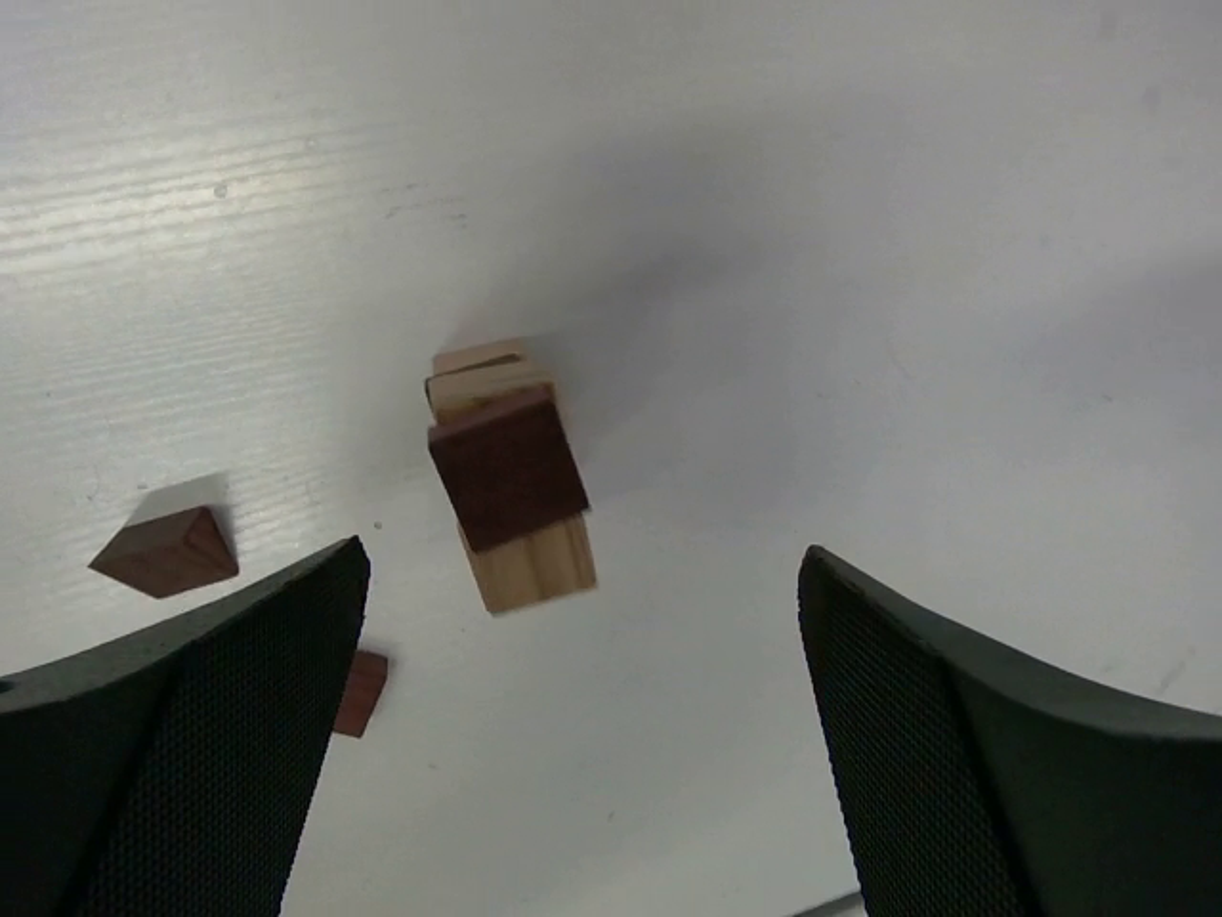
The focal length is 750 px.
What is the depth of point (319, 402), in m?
0.255
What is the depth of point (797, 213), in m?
0.271
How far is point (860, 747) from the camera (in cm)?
11.1
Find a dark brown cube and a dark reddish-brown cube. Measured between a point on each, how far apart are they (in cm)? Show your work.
Dark brown cube: pixel (167, 554), depth ≈ 23.5 cm
Dark reddish-brown cube: pixel (367, 677), depth ≈ 28.1 cm
Gap across the image ≈ 7.1 cm
Depth gap = 28.1 - 23.5 = 4.6 cm
Total distance = sqrt(gap across the image^2 + depth gap^2) = sqrt(7.1^2 + 4.6^2) = 8.5 cm
